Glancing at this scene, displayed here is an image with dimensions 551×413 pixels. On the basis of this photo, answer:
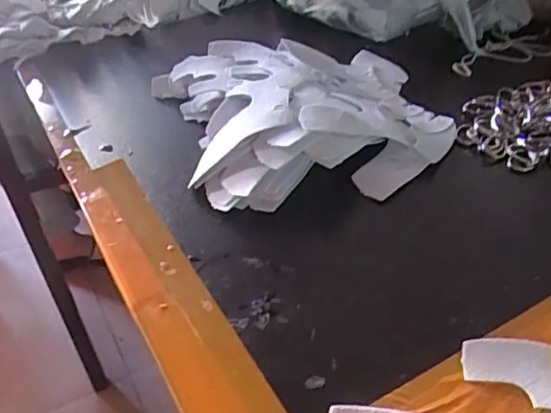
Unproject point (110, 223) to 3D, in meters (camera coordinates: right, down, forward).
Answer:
(-0.121, 0.012, 0.426)

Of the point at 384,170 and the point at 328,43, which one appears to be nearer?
the point at 384,170

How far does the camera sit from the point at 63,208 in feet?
4.706

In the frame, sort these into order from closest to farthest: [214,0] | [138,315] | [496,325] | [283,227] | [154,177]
[496,325]
[138,315]
[283,227]
[154,177]
[214,0]

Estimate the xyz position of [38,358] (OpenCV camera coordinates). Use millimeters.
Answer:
(-535, 343, 1317)

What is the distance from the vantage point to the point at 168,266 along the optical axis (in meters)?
0.385

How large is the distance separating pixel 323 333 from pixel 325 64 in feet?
1.095

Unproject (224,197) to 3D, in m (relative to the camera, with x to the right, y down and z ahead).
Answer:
(-0.037, -0.006, 0.427)

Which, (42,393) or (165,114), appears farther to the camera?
(42,393)

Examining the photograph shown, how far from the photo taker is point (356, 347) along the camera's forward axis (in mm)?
315

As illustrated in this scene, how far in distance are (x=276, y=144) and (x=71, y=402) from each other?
3.184ft

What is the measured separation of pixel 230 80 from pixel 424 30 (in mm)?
250

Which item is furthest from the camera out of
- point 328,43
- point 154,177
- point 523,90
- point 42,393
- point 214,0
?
point 42,393

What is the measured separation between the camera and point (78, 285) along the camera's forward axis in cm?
143.4

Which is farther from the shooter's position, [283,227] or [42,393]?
[42,393]

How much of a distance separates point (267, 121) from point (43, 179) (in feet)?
1.955

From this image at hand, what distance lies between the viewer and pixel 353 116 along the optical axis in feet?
1.517

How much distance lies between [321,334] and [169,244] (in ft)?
0.432

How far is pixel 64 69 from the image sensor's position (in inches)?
26.63

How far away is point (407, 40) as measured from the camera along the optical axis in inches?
24.80

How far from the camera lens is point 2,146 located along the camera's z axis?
913mm

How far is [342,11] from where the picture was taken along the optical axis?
0.640 metres

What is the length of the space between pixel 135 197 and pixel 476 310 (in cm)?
26.1
